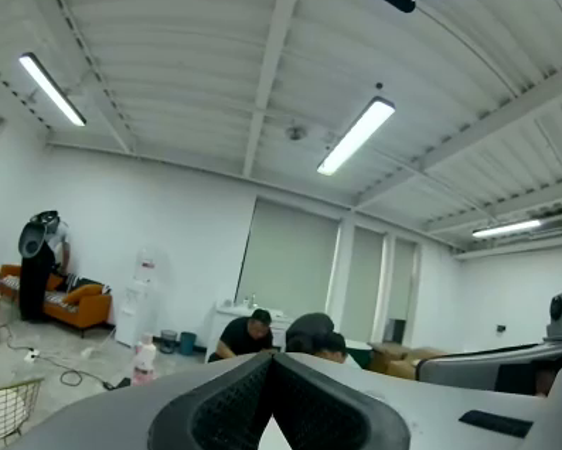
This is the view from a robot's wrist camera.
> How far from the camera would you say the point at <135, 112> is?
roughly 7.2 feet
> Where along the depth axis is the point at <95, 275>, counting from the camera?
roughly 7.9 feet
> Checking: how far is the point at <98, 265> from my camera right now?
roughly 8.0 feet
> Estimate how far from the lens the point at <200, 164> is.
roughly 10.0 feet
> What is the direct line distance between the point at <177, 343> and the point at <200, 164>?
roughly 8.6 feet
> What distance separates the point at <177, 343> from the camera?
roughly 8.1 feet
